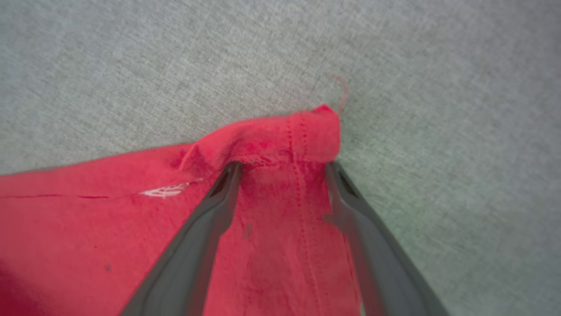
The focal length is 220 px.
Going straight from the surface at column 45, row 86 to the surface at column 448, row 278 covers 8.2 inches.
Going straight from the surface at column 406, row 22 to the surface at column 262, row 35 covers 2.3 inches.
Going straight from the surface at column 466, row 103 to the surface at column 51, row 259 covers 8.5 inches.
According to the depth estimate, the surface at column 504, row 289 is 4.0 inches from the camera.
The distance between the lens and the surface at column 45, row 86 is 3.6 inches.
